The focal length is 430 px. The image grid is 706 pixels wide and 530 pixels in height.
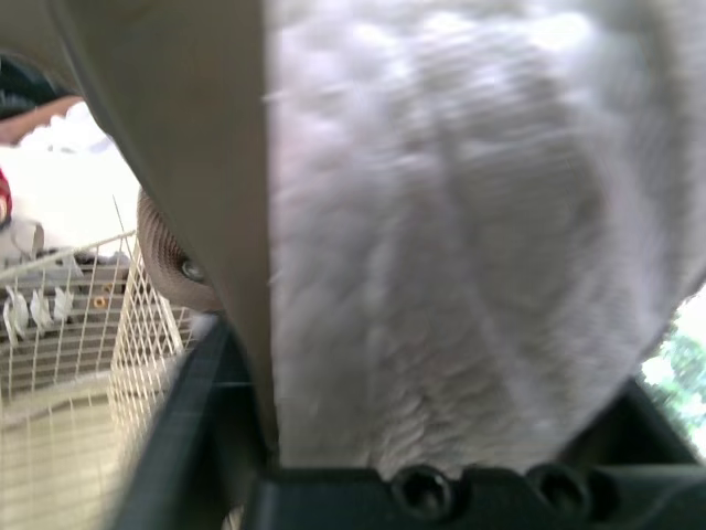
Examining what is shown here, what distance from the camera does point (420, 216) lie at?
0.063 meters

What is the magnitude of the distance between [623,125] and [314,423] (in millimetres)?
62

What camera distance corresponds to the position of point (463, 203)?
6.3cm

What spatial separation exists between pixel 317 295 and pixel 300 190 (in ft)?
0.052

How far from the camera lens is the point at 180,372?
2.76 inches

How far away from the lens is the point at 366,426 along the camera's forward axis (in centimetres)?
6.5

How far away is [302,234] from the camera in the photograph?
65 millimetres

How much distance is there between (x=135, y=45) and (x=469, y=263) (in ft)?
0.207

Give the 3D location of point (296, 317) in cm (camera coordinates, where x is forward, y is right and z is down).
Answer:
(6.6, -0.8, 0.8)

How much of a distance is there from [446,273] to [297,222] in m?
0.024

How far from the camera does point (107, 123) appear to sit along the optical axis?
7.5 centimetres

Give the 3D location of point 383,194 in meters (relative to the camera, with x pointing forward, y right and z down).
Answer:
(0.062, 0.004, -0.010)

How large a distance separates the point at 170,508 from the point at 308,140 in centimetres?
5.7

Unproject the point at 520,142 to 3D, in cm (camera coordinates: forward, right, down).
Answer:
(6.0, 2.4, -1.7)

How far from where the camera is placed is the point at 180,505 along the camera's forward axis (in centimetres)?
6.4

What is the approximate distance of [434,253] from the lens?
65 mm

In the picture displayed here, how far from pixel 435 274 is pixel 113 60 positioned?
0.205 feet

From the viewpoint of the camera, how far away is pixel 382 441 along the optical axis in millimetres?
66
